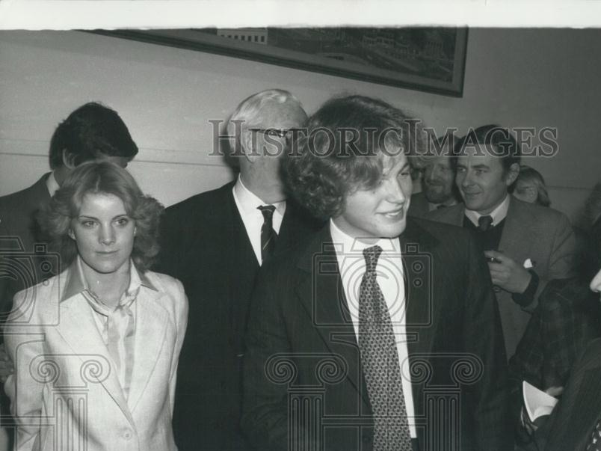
Quick one: depth of the dark haired man in foreground near (372,350)?
[a] 24.5 ft [b] 3.2 ft [c] 12.5 ft [d] 6.4 ft
d
How far off is the blonde woman near (98,386) from whoever took this picture?
[a] 10.8 ft [b] 6.5 ft
b
How far from the camera would you say the man's eyeglasses near (276,132) is?
[a] 7.2 ft [b] 4.5 ft
a
Give the depth of the spot at (556,367) relative to the camera.
[a] 6.9 ft [b] 9.9 ft
a
Let me know the depth of the elderly man with white hair near (216,332).
[a] 1.2 ft [b] 3.9 ft [c] 7.1 ft [d] 2.2 ft
c
